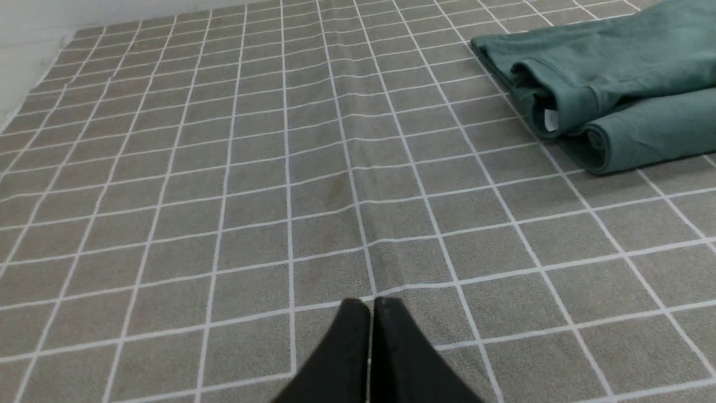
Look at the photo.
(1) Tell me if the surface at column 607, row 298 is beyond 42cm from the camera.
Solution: No
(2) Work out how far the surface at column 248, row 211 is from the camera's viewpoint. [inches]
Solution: Roughly 13.7in from the viewpoint.
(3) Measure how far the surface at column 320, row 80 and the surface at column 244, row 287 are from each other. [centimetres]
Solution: My estimate is 25.8cm.
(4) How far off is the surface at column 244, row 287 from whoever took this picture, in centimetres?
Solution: Close to 29.5cm.
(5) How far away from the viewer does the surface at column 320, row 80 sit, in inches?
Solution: Approximately 19.2in.
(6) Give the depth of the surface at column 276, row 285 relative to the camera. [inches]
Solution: About 11.6in.
